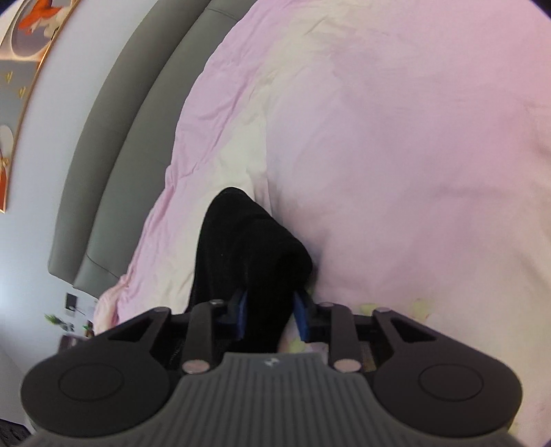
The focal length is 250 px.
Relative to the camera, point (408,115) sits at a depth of 13.2cm.
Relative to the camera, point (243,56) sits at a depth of 48.1cm.
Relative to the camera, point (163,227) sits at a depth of 65.8cm.
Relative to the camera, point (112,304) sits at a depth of 83.7cm.
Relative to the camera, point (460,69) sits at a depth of 11.4cm.
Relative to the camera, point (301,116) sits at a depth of 21.4cm.
